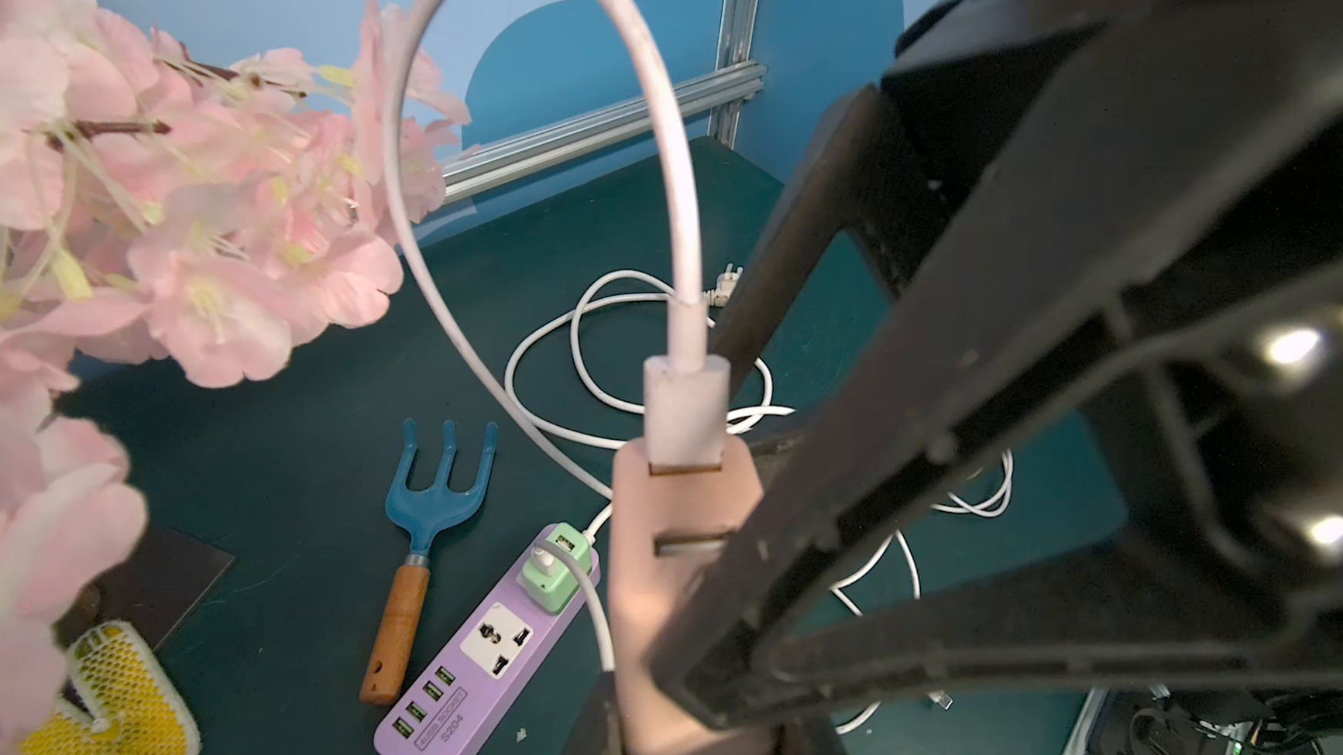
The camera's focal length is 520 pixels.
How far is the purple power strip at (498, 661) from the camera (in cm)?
32.0
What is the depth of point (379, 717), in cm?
32.2
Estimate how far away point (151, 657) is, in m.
0.319
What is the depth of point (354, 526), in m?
0.387
